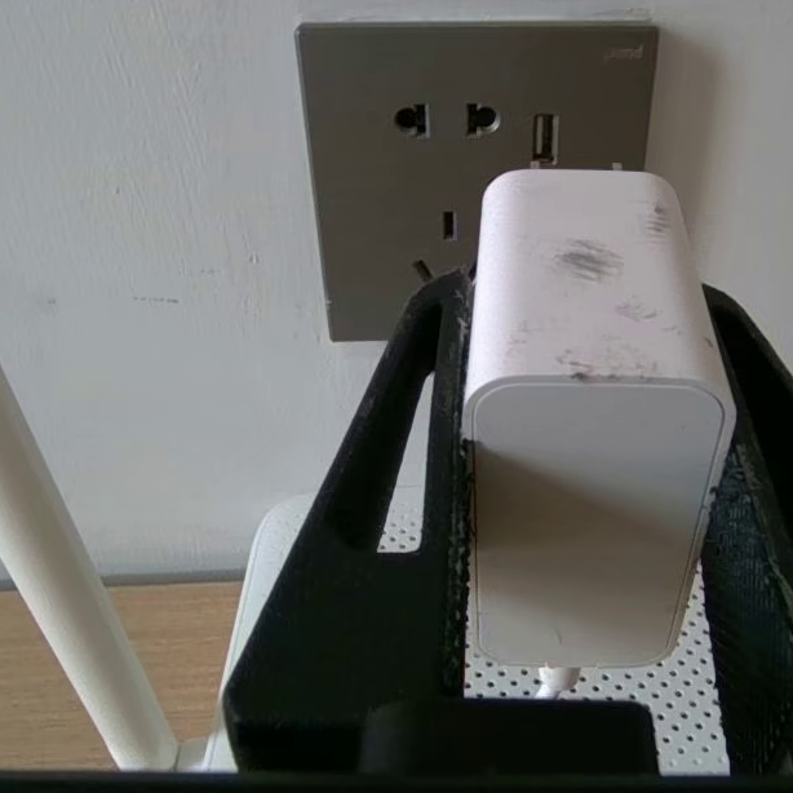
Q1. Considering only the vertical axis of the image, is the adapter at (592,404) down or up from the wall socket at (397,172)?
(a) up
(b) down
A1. (b)

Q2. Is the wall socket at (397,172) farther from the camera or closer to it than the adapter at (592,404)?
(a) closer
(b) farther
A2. (b)

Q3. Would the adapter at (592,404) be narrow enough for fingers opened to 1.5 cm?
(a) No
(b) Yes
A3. (a)

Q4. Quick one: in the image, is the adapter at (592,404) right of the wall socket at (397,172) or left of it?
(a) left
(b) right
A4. (b)

